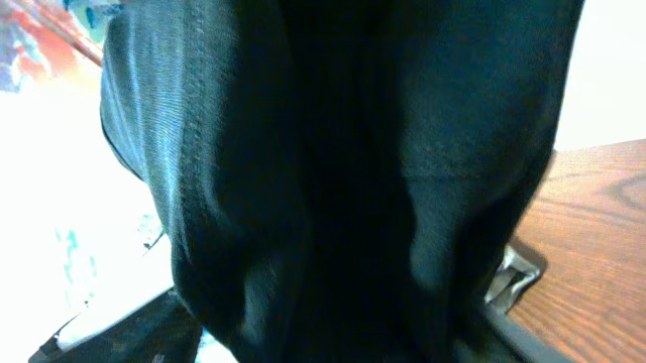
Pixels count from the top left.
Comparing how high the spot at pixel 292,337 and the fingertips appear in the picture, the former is lower.
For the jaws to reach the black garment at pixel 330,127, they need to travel 0.3 cm to the right, 5.1 cm up and 0.2 cm forward.
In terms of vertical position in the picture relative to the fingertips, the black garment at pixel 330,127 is further up.
